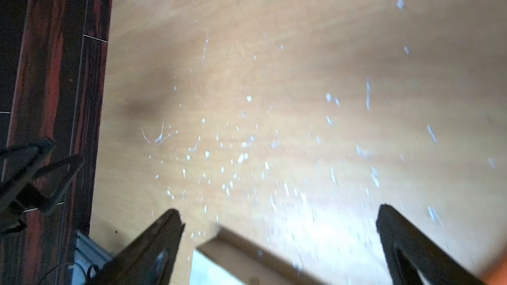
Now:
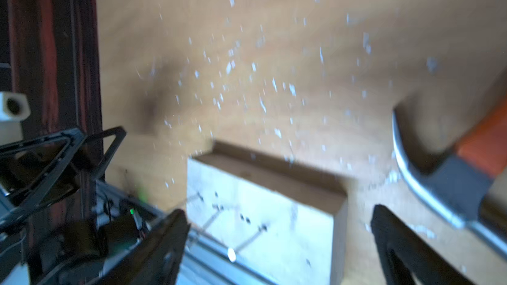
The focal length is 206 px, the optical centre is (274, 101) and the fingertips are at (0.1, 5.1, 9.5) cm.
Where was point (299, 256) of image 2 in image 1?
out of view
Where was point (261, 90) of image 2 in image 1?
[272, 190]
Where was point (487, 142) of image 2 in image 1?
out of view
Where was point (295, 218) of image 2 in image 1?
out of view
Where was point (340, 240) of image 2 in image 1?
out of view
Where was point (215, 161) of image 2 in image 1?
[222, 255]
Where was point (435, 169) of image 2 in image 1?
out of view
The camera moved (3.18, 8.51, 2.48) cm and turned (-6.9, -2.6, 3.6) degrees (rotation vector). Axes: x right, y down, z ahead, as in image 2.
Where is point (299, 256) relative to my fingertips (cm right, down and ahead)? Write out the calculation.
Match in image 1: out of view, so can't triangulate
Depth ~ 18.0 cm
Right of the camera ~ 2.2 cm
Down from the camera ~ 12.7 cm
Offset = (right, down, depth) - fingertips = (2.2, 12.7, 18.0) - (0.1, 5.1, 9.5) = (2.1, 7.6, 8.5) cm
Between the fingers? no
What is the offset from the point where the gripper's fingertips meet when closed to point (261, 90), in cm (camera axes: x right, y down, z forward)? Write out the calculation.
Match in image 1: (272, 190)
Lens distortion: small, but non-square pixels can throw off triangulation
Depth ~ 24.8 cm
Right of the camera = (x - centre x) * depth / focal length = (261 - 274) * 24.8 / 206 = -1.6 cm
Down from the camera = (y - centre y) * depth / focal length = (90 - 101) * 24.8 / 206 = -1.3 cm
Offset = (right, down, depth) - fingertips = (-1.6, -1.3, 24.8) - (0.1, 5.1, 9.5) = (-1.7, -6.4, 15.3) cm
Between the fingers? no
